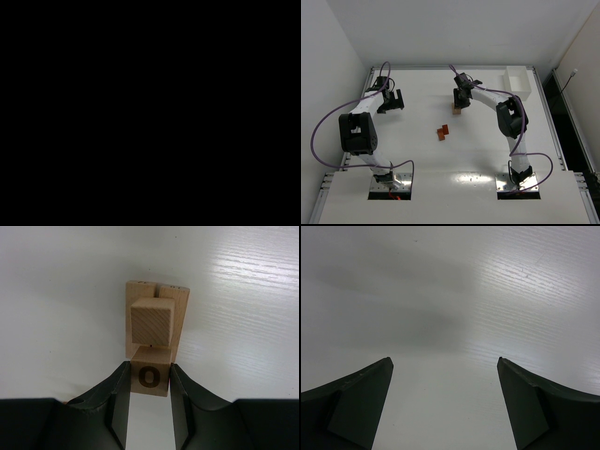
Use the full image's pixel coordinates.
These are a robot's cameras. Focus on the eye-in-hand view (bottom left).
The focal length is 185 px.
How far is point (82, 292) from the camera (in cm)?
17.7
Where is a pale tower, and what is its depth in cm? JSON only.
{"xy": [153, 320], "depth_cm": 13.0}
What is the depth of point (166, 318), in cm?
12.8
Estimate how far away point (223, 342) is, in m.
0.171
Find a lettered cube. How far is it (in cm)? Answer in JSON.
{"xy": [149, 376], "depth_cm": 13.6}
